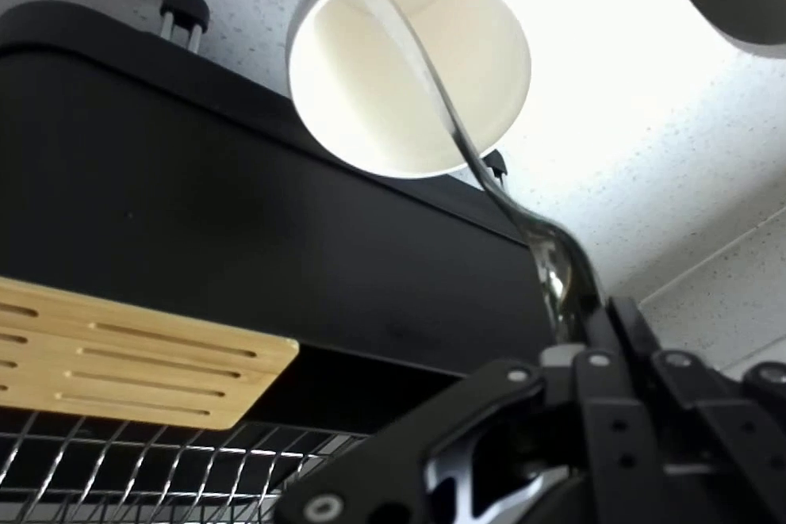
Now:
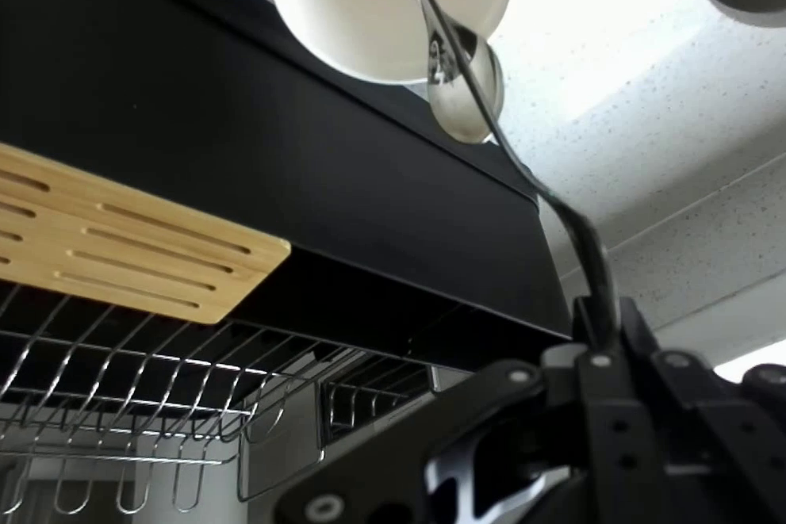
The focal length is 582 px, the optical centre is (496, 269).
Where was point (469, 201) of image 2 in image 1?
[492, 269]
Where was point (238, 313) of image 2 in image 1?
[253, 414]
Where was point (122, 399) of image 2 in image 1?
[159, 492]
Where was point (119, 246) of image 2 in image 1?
[118, 362]
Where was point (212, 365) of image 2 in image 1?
[248, 452]
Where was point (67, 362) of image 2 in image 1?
[101, 461]
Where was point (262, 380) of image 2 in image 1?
[298, 463]
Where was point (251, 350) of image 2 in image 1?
[284, 434]
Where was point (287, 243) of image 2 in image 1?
[295, 342]
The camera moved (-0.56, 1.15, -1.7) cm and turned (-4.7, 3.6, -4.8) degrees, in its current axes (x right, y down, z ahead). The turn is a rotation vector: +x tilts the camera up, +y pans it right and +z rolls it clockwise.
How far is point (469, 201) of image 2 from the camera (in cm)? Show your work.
Same point in image 1: (492, 269)
Lens distortion: small
Corrected for the turn = (492, 269) rotated by (4.7, -3.6, 4.8) degrees = (457, 219)
Shift in y = 219 - 201 = 18 px
Pixels from centre = 219 - 269 = -50 px
Depth = (focal length * move down - pixels from centre * move ahead) / shift = (582 * 1.15 - (-50) * (-1.7)) / 18 = (669.3 - 85) / 18 = 584.3 / 18 = 32.5 cm
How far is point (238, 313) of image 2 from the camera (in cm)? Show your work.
Same point in image 1: (253, 414)
Lens distortion: small
Corrected for the turn = (253, 414) rotated by (4.7, -3.6, 4.8) degrees = (204, 345)
Shift in x = 204 - 238 = -34 px
Pixels from centre = 204 - 496 = -292 px
Depth = (focal length * move right - pixels from centre * move ahead) / shift = (582 * (-0.56) - (-292) * (-1.7)) / (-34) = (-325.92 - 496.4) / (-34) = -822.32 / (-34) = 24.2 cm
